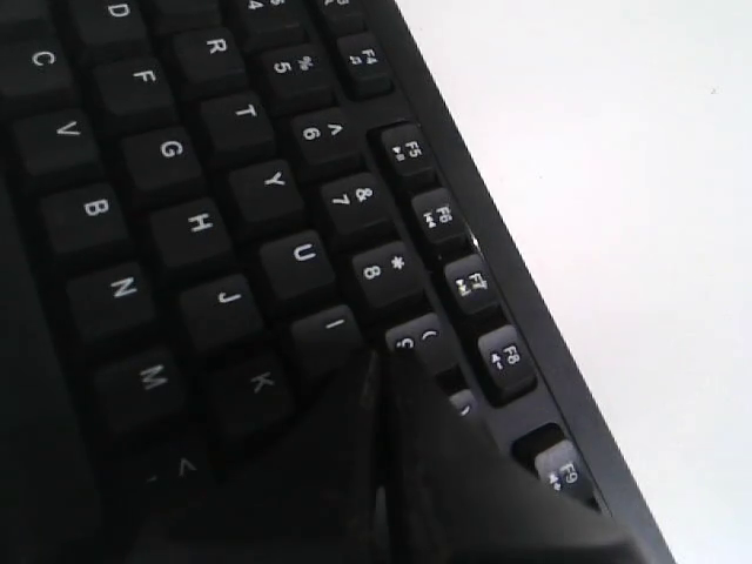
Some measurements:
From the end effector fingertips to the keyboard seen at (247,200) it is 2 inches.
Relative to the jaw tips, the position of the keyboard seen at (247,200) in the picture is higher.
